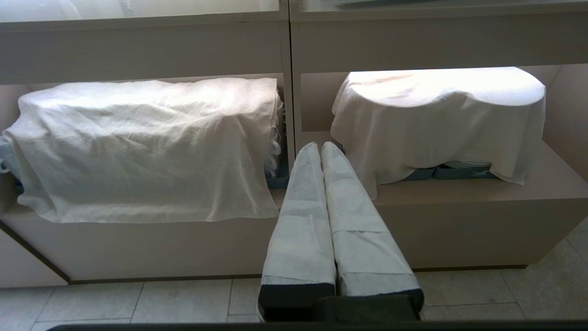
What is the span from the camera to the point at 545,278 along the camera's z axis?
42.69 inches

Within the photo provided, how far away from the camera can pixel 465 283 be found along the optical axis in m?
1.070

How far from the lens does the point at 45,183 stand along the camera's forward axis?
2.708ft

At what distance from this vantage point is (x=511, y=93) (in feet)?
2.427

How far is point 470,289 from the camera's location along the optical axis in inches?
41.66

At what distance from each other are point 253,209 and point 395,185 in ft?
1.348

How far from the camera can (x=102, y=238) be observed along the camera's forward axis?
0.900 m

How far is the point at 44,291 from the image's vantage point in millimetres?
1085

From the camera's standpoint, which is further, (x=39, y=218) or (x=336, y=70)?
(x=39, y=218)

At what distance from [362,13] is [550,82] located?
874 millimetres

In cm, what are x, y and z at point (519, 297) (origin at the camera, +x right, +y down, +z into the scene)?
(78.1, 44.2, 104.0)

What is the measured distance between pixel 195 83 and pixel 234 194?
1.154 ft

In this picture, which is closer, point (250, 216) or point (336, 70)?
point (336, 70)

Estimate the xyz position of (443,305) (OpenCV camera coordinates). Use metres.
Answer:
(0.507, 0.463, 1.025)

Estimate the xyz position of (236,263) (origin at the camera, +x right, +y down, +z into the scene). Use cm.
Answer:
(-20.2, 31.7, 102.2)

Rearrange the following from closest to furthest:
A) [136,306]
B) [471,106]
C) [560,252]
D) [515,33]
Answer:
[515,33] → [471,106] → [136,306] → [560,252]

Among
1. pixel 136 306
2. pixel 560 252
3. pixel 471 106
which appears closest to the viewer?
pixel 471 106

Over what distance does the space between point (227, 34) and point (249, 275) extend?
846 mm

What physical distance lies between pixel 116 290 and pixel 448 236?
116.5cm

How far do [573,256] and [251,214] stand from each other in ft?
4.060

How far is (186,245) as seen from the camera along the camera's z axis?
93.5cm

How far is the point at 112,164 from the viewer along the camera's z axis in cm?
81.0

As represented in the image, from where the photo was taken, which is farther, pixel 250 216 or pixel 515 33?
pixel 250 216
